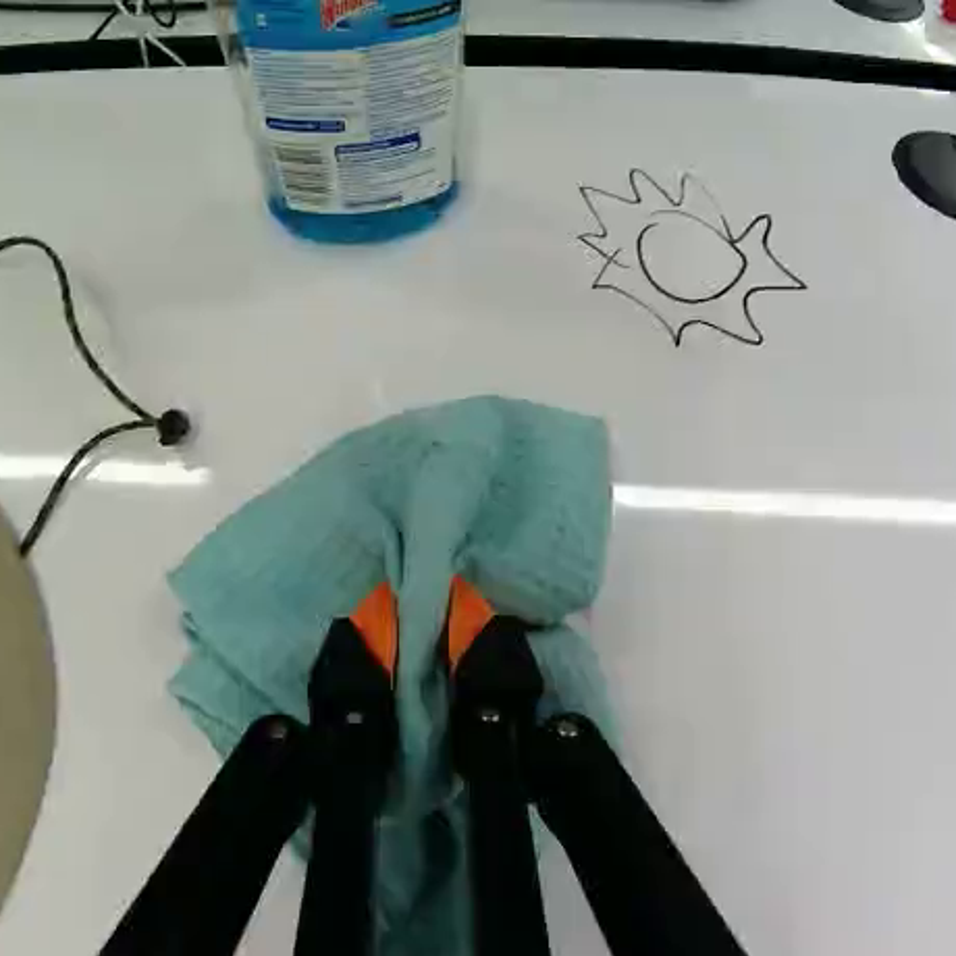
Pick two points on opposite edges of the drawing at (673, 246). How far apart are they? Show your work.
True size ≈ 12.3 cm
Opposite edges: (586, 185), (753, 302)
Size in the image = √((753 - 586)² + (302 - 185)²) = 204 px
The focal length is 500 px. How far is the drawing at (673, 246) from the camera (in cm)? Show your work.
Distance from the camera = focal length × true size / size in the image = 500 × 12.3 / 204 = 30.1 cm
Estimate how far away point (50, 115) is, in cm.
33.4
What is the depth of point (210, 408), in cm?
25.4
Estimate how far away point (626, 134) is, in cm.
32.5
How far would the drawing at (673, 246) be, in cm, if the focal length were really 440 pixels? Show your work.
Distance from the camera = focal length × true size / size in the image = 440 × 12.3 / 204 = 26.5 cm
